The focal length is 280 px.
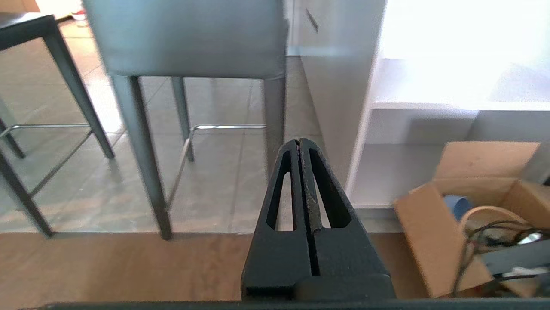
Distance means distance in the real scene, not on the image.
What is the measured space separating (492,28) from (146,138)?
1.102m

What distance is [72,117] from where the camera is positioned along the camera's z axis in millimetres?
1529

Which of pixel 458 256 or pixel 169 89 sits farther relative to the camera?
pixel 169 89

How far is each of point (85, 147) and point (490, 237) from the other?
63.49 inches

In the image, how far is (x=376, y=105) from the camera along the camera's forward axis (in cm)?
66.5

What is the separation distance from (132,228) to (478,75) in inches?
46.76

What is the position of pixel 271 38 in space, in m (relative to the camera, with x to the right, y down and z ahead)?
(-0.012, -0.230, 0.544)

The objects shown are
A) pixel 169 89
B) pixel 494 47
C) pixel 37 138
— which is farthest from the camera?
pixel 169 89

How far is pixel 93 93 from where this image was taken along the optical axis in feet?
5.856

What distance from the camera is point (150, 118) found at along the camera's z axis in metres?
1.553

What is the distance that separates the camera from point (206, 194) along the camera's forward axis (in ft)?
3.537

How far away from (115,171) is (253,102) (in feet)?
2.788

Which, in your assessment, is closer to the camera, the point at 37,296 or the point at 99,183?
the point at 37,296

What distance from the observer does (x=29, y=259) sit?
84.2 cm

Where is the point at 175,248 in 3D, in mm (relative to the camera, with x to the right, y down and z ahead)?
(-322, 293, 881)

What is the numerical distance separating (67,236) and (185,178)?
1.410 feet

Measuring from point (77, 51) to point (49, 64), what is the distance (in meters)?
0.315

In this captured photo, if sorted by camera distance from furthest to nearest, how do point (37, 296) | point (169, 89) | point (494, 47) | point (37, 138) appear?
point (169, 89) → point (37, 138) → point (494, 47) → point (37, 296)

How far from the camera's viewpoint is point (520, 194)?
80.0cm

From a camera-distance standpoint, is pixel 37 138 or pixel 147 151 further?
pixel 37 138

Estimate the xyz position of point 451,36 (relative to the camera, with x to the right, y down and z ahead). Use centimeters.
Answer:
(56.9, -38.9, 90.1)

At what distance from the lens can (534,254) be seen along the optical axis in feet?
2.019

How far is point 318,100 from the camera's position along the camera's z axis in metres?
1.366
